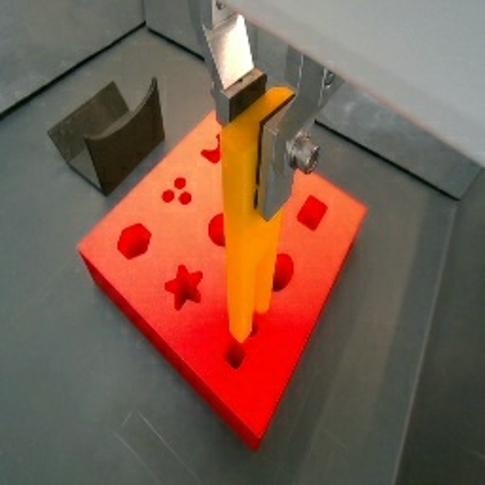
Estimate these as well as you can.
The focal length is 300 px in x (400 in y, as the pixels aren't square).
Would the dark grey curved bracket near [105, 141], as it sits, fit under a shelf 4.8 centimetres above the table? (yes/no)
no
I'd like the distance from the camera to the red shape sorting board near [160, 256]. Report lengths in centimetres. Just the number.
30.2
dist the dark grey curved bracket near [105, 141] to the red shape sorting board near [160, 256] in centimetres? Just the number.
15.1
